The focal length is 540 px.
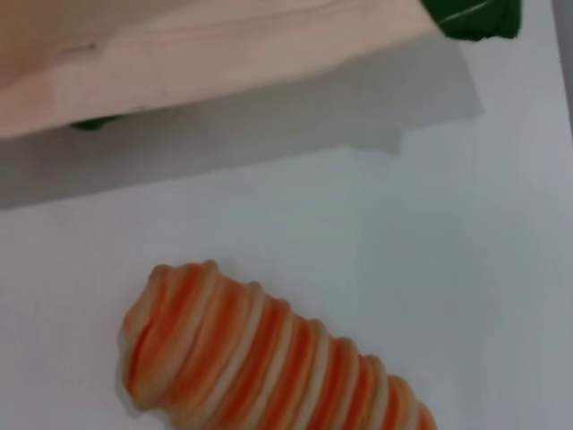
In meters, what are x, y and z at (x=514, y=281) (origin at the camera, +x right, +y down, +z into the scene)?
(0.125, 0.037, 0.308)

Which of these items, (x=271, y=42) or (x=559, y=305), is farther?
(x=559, y=305)

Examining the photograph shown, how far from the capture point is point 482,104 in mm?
321

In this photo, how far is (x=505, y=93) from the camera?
0.331 meters

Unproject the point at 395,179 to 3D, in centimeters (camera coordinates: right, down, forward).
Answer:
(5.4, -1.9, 28.4)

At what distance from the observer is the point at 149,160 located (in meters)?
0.233

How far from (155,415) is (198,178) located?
9.9cm

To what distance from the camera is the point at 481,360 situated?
28.6 cm

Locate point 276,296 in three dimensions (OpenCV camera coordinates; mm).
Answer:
(-7, 36, 245)

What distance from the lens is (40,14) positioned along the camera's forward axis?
179mm

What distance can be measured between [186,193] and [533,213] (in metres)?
0.208

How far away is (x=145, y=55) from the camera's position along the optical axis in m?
0.182

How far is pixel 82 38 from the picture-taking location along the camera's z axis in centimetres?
17.8

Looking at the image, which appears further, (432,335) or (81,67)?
(432,335)

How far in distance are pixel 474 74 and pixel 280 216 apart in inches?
6.13

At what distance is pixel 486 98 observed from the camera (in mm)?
323

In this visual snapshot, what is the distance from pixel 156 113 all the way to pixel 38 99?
70mm

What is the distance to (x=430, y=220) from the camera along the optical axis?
0.289m

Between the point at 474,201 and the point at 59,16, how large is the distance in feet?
0.740

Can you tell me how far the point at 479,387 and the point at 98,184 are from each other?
0.212 m
